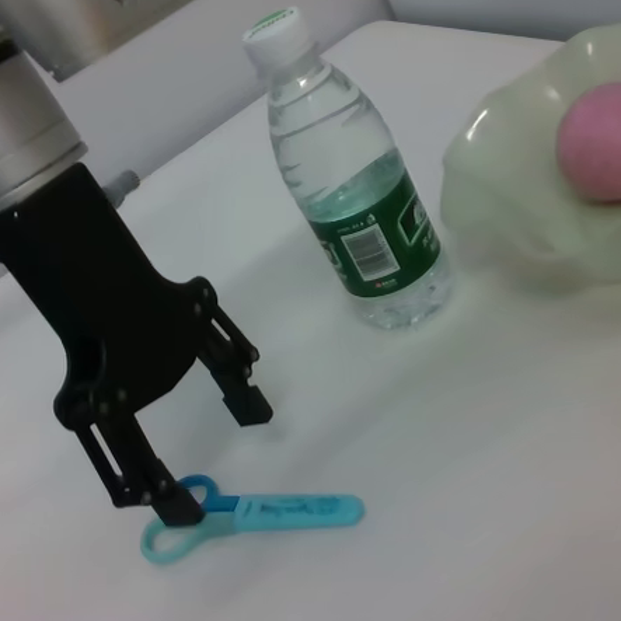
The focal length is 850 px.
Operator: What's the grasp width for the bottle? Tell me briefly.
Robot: Approximately 5.8 centimeters.
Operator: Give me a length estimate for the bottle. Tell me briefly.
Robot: 17.9 centimeters, roughly.
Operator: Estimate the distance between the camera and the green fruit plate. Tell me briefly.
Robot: 47.2 centimeters or so.
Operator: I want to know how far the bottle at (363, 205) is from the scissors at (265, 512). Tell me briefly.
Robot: My estimate is 15.8 centimeters.
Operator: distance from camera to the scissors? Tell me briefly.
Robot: 40.5 centimeters from the camera.
